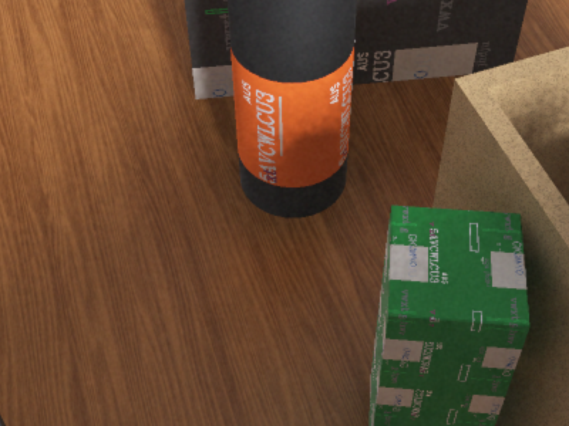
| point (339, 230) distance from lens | 77.8 centimeters. |
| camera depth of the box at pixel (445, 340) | 51.5 centimeters. |
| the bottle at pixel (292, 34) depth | 62.5 centimeters. |
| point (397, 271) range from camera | 51.6 centimeters. |
